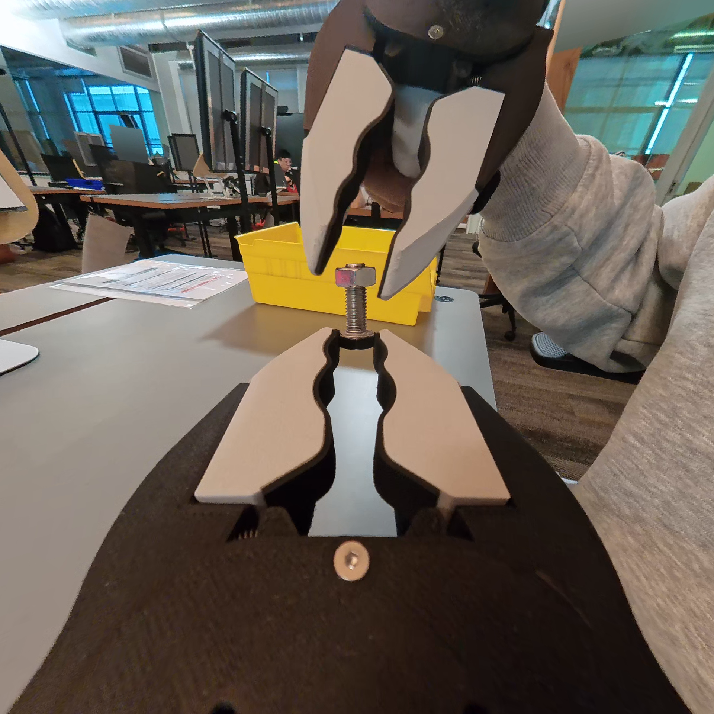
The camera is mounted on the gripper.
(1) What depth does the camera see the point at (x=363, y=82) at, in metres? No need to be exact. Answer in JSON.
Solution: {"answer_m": 0.13}
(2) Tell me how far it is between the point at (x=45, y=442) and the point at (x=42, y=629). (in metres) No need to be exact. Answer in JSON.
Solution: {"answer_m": 0.15}
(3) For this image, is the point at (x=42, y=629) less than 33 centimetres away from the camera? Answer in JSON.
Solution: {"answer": true}
